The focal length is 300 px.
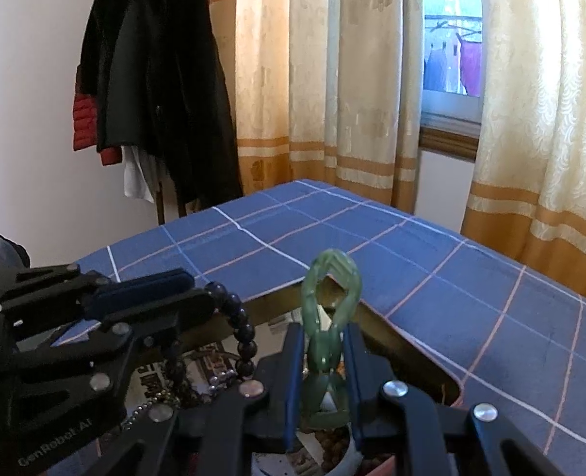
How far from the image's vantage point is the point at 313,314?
123 millimetres

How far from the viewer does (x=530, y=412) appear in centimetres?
13.7

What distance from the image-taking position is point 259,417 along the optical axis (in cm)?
7.0

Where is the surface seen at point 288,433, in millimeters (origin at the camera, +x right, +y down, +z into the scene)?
(-2, 51, 66)

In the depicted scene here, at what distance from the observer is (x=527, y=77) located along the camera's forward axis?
0.412m

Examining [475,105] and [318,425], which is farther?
[475,105]

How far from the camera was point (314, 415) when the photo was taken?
100 millimetres

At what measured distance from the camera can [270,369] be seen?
9.0 centimetres

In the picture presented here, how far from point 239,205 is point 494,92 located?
0.560m

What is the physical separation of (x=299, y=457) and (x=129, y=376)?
120 mm

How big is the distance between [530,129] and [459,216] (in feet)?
1.070

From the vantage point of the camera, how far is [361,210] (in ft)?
1.463

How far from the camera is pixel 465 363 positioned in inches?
7.56

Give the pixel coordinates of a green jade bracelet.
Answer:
[329, 305]

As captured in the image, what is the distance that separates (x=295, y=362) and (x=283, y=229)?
31.7 cm

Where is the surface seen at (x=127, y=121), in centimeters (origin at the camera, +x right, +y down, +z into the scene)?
(-50.8, -35.8, 75.6)

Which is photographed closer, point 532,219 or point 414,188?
point 532,219

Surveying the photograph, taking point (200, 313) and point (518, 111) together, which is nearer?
point (200, 313)
